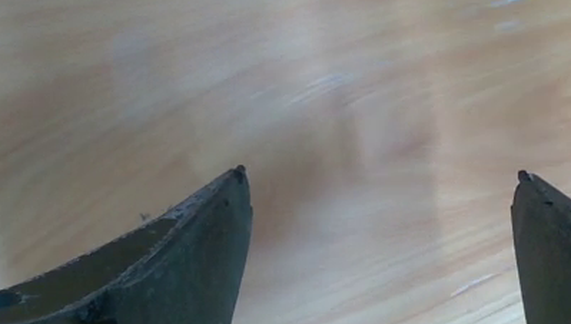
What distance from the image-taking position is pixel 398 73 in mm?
187

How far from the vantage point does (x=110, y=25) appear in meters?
0.156

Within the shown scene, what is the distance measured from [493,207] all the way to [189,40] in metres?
0.116

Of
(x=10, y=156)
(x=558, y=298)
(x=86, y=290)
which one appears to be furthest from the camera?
(x=10, y=156)

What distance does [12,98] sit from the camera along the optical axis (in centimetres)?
15.1

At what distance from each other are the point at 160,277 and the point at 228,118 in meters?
0.080

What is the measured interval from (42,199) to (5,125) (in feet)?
0.063

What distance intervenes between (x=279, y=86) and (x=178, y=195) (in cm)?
3.9

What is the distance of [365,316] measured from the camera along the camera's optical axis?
0.194m

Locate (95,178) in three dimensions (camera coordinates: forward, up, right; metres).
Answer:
(0.160, -0.004, -0.045)

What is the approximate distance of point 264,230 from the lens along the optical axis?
0.178 meters

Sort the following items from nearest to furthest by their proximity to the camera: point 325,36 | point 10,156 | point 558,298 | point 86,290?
point 86,290
point 558,298
point 10,156
point 325,36

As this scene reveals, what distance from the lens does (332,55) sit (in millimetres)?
178

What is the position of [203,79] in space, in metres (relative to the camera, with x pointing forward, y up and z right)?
(0.166, 0.022, -0.021)

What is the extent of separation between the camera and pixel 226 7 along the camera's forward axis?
0.541 ft

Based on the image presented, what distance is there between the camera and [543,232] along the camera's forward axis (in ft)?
0.381

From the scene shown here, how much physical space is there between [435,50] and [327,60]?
3.9cm

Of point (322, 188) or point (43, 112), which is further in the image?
point (322, 188)

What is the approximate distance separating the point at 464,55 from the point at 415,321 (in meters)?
0.089

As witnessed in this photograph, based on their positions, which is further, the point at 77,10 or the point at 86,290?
the point at 77,10

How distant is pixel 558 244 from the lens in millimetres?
106

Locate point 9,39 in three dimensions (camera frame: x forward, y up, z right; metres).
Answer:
(0.149, 0.028, -0.061)
